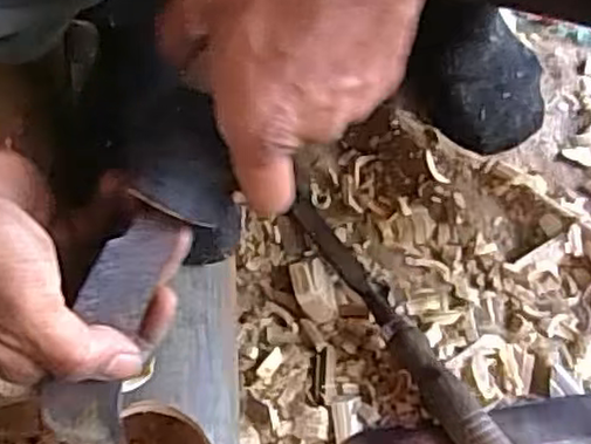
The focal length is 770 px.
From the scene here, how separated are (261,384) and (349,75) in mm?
251

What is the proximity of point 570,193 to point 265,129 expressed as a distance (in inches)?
13.80

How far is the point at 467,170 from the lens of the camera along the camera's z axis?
569 mm

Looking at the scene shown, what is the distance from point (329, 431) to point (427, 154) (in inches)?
8.42

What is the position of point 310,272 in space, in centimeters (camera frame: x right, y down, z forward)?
(1.0, 3.4, 52.6)

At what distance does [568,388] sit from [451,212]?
0.139 m

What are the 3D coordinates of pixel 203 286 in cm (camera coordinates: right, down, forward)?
(-5.1, 3.5, 42.5)

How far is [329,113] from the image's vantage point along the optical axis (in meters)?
0.307

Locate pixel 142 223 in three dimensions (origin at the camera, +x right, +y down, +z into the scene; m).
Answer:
(-0.068, 0.000, 0.335)

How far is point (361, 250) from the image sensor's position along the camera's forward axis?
0.547m

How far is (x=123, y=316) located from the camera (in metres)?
0.347

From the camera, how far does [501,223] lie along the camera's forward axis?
1.833 feet

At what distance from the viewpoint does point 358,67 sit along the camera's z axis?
0.301 metres

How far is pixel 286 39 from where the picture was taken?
11.18 inches

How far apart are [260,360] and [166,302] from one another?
0.524ft

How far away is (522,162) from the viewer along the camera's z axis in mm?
590

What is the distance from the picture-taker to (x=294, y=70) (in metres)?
0.290

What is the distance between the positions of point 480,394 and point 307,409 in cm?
10.6
